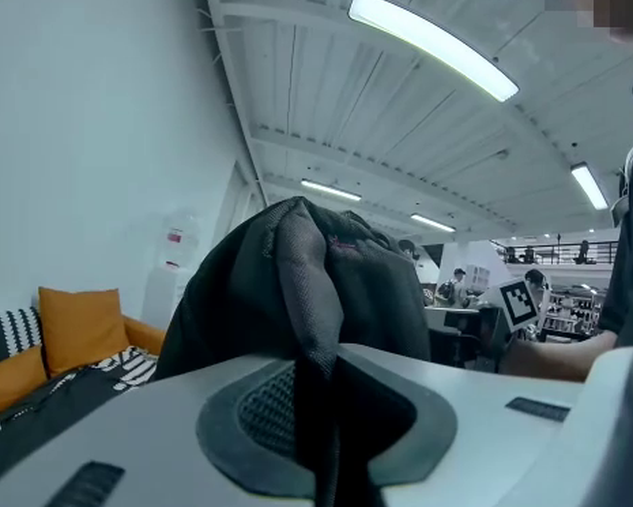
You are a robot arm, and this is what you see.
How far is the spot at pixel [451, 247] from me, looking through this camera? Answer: 4.43 m
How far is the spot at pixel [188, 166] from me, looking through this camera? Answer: 1.73 m
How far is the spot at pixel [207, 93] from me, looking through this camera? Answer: 1.54 m
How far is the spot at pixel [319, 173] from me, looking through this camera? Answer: 3.95 m
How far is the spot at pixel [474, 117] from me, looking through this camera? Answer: 1.54 m
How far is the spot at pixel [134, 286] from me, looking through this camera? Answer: 1.32 m
